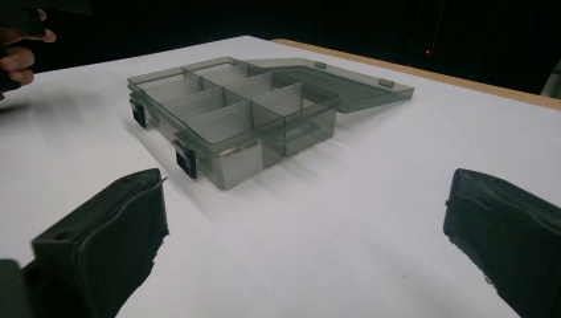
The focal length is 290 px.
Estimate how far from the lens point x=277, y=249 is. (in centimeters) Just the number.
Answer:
17.2
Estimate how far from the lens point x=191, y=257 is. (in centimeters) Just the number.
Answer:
16.8
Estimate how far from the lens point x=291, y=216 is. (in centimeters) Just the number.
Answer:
19.4
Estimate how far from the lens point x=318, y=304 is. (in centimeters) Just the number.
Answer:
14.4
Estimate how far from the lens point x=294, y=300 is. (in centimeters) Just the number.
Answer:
14.6
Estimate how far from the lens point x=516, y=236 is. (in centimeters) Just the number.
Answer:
6.5
